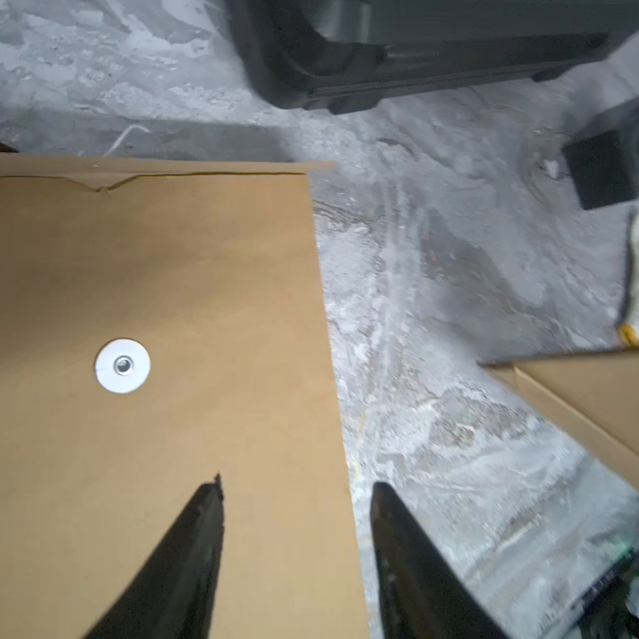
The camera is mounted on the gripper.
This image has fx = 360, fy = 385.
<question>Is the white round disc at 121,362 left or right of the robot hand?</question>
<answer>left</answer>
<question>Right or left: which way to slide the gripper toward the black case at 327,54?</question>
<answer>right</answer>
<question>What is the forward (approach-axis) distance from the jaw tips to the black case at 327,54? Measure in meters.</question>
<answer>0.14</answer>
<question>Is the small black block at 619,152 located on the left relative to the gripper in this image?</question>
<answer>no</answer>
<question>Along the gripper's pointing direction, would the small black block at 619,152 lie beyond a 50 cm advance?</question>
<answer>no</answer>
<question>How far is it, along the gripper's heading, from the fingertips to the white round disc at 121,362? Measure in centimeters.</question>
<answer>8</answer>
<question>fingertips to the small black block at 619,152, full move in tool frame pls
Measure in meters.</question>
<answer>right: 0.31, up: 0.05, forward: 0.30</answer>
